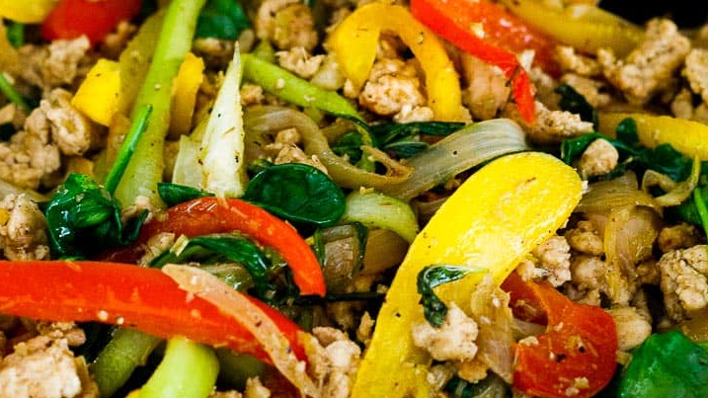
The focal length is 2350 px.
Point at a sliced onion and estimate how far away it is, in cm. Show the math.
Location: (246, 320)
Opposite edges: (168, 263), (317, 391)
Size in pixels = √((317 − 168)² + (391 − 263)²) = 196 px
True size ≈ 4.2 cm
Depth = focal length × true size ÷ size in pixels = 2350 × 4.2 ÷ 196 = 50.4 cm
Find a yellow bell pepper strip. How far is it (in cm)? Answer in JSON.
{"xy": [469, 247], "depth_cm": 52.6}
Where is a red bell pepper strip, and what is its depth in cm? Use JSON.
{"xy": [62, 297], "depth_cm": 50.7}
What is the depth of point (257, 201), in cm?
54.3
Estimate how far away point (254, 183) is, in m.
0.54
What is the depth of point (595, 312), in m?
0.53
